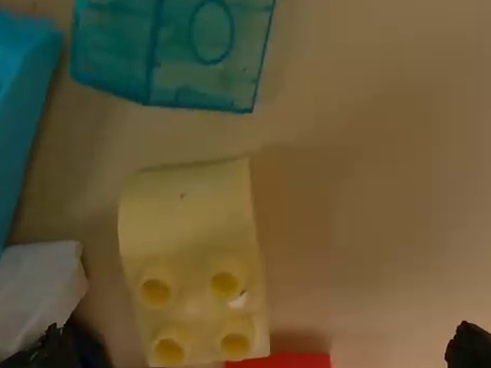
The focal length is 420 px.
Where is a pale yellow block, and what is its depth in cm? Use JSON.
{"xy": [188, 243], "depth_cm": 10.5}
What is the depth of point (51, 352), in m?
0.082
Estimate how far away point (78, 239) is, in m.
0.122
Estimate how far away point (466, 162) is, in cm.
11.1
